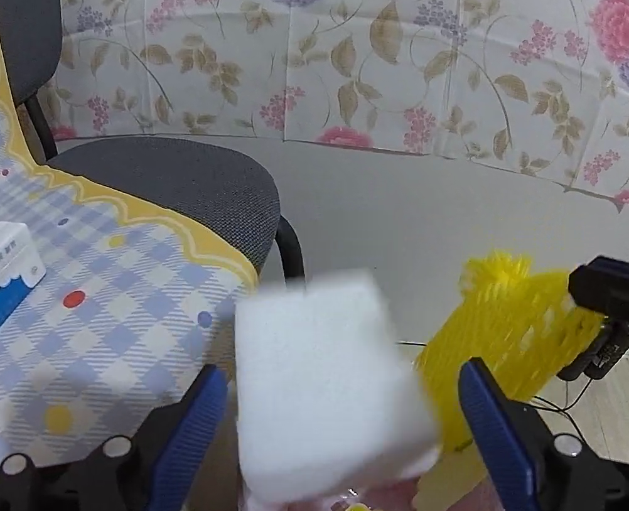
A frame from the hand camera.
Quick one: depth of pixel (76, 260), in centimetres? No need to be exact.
23 centimetres
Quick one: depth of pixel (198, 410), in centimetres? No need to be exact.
9 centimetres
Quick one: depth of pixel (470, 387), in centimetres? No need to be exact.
10 centimetres
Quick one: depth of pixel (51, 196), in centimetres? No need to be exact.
30 centimetres
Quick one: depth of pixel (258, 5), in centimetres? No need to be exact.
42 centimetres
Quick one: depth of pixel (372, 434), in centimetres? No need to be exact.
12 centimetres
